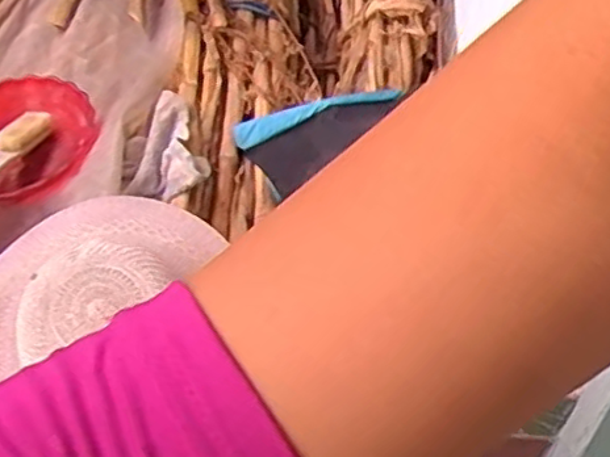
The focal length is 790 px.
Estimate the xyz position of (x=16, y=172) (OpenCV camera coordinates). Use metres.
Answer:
(-0.359, -0.070, 0.970)

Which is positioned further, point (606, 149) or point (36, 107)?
point (36, 107)

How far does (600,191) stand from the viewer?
0.504 ft

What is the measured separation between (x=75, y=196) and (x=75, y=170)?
4.9cm

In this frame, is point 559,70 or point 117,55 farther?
point 117,55

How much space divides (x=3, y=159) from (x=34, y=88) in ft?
0.511

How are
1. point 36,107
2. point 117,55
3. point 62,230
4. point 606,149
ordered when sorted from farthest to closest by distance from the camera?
point 117,55 → point 36,107 → point 62,230 → point 606,149

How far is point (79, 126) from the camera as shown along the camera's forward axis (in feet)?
3.312

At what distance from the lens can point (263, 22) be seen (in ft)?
3.893

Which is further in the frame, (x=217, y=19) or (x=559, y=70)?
(x=217, y=19)

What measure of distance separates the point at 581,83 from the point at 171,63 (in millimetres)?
1043

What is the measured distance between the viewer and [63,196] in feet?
2.923

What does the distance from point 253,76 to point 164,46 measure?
0.484ft

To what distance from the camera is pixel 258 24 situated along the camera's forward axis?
3.863ft

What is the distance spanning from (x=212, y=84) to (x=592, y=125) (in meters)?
0.967

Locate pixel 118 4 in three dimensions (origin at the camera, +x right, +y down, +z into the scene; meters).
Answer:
(-0.310, -0.374, 1.303)

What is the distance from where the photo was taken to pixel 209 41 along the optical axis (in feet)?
3.675

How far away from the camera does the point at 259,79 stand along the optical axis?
44.78 inches

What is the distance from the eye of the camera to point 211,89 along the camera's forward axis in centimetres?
107.7

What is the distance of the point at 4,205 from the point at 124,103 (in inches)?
7.78

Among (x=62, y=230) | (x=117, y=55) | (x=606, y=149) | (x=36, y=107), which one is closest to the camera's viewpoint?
(x=606, y=149)

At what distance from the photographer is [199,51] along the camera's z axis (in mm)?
1121

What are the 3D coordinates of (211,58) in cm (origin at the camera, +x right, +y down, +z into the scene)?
(-13.3, -24.1, 110.7)
